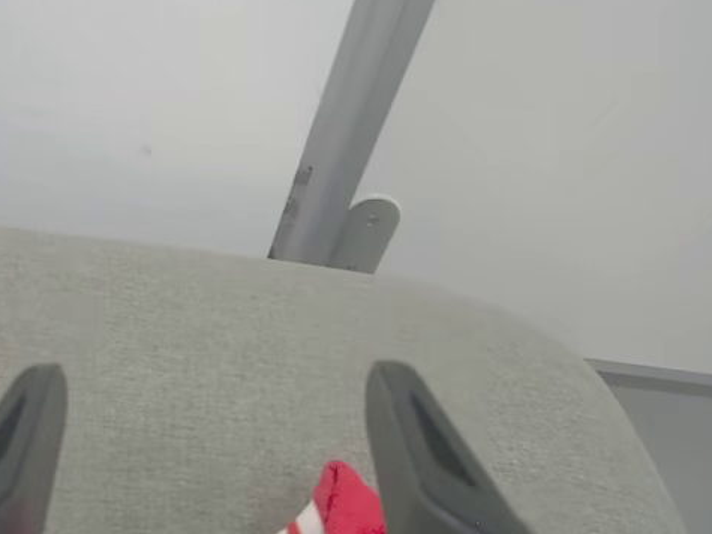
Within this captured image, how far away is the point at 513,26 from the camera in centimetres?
58.8

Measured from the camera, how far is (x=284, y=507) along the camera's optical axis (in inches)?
10.93

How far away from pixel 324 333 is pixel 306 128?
20.4 cm

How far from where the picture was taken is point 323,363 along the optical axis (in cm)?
34.3

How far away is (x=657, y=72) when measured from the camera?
649 millimetres

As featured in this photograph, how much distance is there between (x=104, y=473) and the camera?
258mm

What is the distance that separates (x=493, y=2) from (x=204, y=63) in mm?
230

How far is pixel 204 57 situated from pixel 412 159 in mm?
242

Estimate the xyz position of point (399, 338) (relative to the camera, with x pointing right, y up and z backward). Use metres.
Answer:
(0.020, -0.035, -0.380)

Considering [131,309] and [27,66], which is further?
[27,66]

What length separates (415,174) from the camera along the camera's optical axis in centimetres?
66.3

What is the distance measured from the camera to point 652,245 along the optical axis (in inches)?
30.75

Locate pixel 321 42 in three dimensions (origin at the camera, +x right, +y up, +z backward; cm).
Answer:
(-2.2, 14.2, -47.3)

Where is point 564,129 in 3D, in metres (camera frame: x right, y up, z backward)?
(0.170, 0.115, -0.669)

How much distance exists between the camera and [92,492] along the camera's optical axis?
251mm

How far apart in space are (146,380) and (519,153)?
460mm

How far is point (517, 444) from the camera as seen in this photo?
1.157 ft

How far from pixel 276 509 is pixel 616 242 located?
57.6 cm

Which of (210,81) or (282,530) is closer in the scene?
(282,530)

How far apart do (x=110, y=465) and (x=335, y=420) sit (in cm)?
9.9
